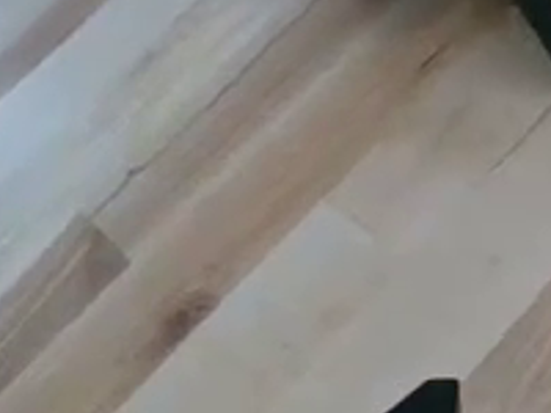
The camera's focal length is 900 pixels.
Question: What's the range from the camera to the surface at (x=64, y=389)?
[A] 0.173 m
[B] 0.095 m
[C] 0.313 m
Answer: C

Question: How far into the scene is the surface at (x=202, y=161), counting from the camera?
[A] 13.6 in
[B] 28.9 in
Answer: A

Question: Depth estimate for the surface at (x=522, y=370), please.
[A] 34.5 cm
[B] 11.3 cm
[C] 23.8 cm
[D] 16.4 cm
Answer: C

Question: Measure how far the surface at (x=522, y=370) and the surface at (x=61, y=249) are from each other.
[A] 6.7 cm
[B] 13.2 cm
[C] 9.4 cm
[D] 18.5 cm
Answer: D

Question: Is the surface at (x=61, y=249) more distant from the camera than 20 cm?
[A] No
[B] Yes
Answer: B

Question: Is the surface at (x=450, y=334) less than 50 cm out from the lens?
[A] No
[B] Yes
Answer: B

